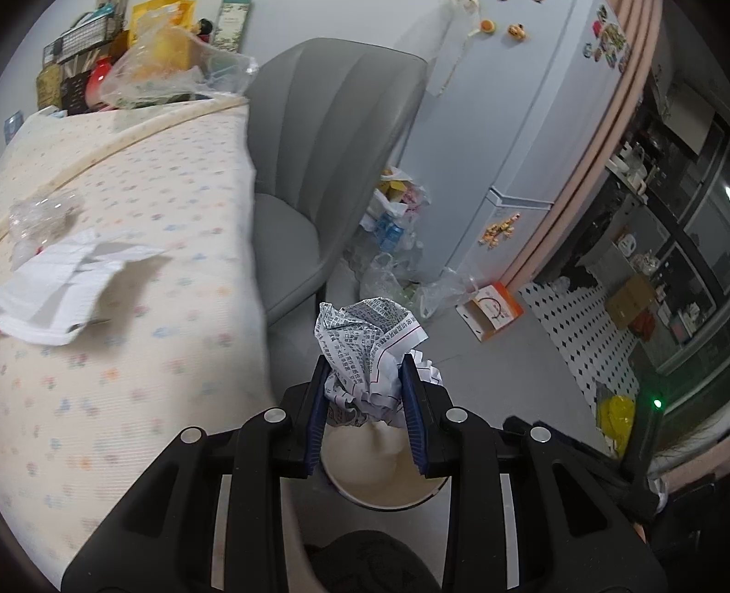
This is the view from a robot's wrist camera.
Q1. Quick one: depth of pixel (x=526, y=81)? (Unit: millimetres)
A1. 543 millimetres

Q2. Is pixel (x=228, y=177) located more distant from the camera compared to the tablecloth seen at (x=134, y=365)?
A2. Yes

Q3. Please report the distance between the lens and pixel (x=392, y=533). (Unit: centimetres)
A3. 62.0 centimetres

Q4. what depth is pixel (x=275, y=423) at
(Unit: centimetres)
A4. 7.4 centimetres

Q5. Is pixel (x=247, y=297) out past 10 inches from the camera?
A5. No

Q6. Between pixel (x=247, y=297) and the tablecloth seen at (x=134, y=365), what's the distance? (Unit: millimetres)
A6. 80 millimetres

